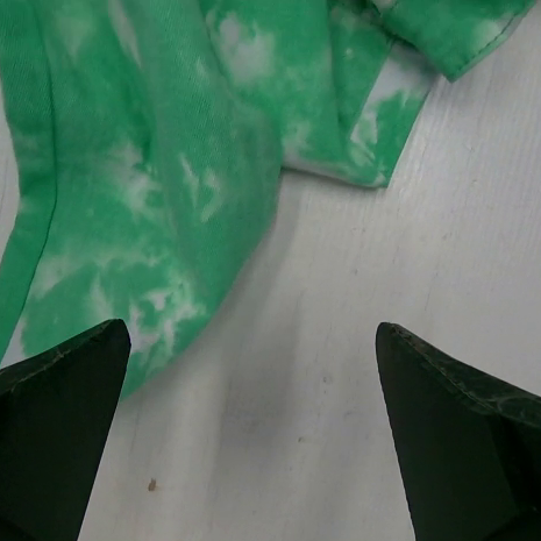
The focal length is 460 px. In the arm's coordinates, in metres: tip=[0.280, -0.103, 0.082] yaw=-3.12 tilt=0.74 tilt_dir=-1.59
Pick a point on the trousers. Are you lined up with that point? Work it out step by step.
Trousers: at (172, 185)
Where the gripper would land if it went straight down: (252, 296)
Error right in the picture ≈ -0.029 m
Error up in the picture ≈ 0.050 m
Picture right, in the arm's axes = (cos(yaw), sin(yaw)) = (cos(-3.12), sin(-3.12)) = (-1.000, -0.022)
Picture up, in the arm's axes = (-sin(yaw), cos(yaw)) = (0.022, -1.000)
Move = error right × picture right + error up × picture up = -0.029 × (-1.000, -0.022) + 0.050 × (0.022, -1.000) = (0.030, -0.049) m
New position = tip + move = (0.280, -0.103) + (0.030, -0.049) = (0.310, -0.152) m
Distance to move = √(0.030² + (-0.049)²) = 0.057 m
Lined up (within 0.02 m)? 0.057 ≥ 0.02, so no
